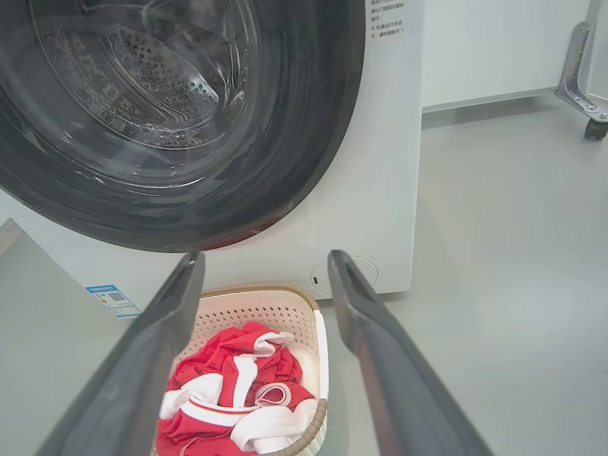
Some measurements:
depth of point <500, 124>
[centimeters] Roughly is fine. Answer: 105 centimeters, roughly.
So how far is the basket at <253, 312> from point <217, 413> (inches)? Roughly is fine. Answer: I'd say 6 inches.
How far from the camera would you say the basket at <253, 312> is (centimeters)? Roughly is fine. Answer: Approximately 49 centimeters.
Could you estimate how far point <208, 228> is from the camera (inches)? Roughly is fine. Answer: The camera is 17 inches from point <208, 228>.
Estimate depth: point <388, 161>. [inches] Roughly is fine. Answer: The camera is 16 inches from point <388, 161>.
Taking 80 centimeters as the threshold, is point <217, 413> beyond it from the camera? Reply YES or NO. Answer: NO
